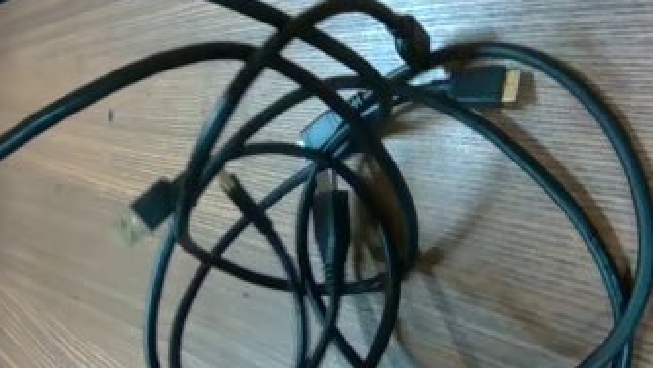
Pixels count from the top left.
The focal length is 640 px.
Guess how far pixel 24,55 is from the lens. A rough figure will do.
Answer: 55 cm, roughly.
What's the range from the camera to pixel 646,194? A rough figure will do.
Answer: 21 cm or so.
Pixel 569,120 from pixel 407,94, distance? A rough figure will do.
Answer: Approximately 6 cm.
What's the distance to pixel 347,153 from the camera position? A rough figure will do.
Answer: Its depth is about 29 cm.
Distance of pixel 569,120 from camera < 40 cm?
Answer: Yes
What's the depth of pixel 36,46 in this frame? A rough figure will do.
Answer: It's about 53 cm away.
